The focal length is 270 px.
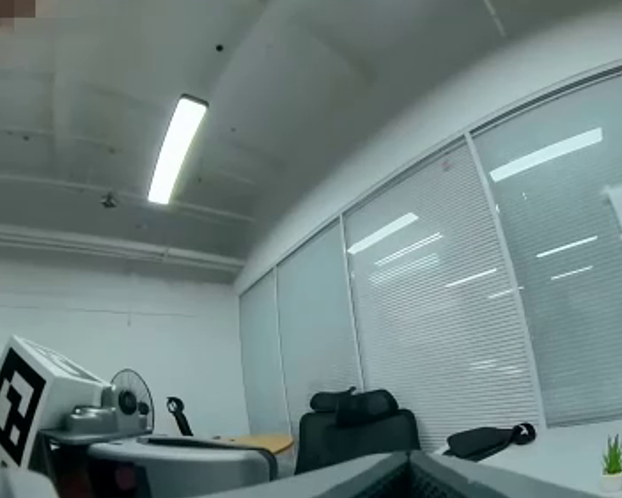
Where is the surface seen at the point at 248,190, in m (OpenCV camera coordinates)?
(-0.800, -0.751, 3.705)

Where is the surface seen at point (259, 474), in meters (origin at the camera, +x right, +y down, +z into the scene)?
(-0.039, 0.122, 0.124)

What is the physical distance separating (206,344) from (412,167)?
306.3 cm

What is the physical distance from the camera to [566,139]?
905 millimetres

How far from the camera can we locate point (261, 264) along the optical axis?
3.243 m

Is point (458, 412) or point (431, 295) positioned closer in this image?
point (458, 412)

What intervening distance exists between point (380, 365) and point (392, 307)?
37.7cm

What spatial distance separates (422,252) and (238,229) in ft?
10.734

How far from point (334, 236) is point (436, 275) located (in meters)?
1.012

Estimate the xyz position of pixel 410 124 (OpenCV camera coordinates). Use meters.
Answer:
(0.620, -0.888, 1.781)

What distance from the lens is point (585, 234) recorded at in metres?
0.745

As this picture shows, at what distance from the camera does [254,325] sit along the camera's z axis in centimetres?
316.7

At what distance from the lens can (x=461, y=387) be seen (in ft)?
3.346

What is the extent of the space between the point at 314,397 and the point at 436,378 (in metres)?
0.843

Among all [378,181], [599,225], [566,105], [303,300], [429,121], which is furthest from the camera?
[303,300]

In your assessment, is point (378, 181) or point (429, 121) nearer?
point (429, 121)

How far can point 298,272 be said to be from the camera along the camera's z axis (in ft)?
8.313

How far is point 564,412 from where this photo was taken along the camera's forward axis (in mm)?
600

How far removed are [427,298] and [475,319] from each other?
308 millimetres

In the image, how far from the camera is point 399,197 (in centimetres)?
169.7

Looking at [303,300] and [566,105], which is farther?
[303,300]

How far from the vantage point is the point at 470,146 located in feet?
4.337

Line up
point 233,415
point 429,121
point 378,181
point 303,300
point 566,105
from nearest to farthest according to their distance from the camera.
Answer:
point 566,105, point 429,121, point 378,181, point 303,300, point 233,415
